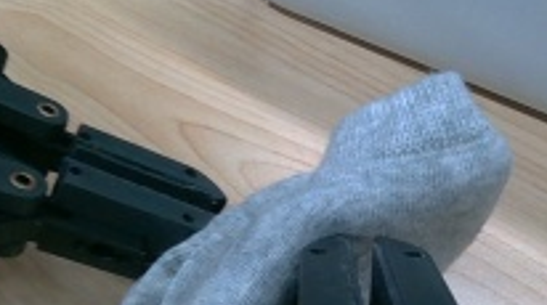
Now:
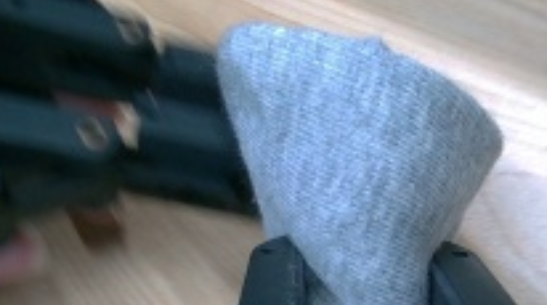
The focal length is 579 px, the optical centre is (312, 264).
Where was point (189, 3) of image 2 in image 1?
[77, 65]
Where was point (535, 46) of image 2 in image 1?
hidden
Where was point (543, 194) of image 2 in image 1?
hidden
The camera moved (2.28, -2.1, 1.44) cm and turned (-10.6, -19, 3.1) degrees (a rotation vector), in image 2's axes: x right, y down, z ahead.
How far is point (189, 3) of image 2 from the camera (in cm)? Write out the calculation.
Same point in image 1: (77, 65)
Lens distortion: small
With the camera's turn undone = (77, 65) rotated by (10.6, 19, -3.1) degrees = (258, -35)
Parallax in x = 258 - 189 = 69 px
Pixels from centre = 258 - 312 = -54 px
Depth = (focal length * move right - pixels from centre * move ahead) / parallax = (579 * 2.28 - (-54) * 1.44) / 69 = (1320.12 - (-77.76)) / 69 = 1397.88 / 69 = 20.3 cm
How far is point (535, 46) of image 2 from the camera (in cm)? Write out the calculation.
Same point in image 1: hidden, so can't triangulate
Depth by eye ~ 14.2 cm
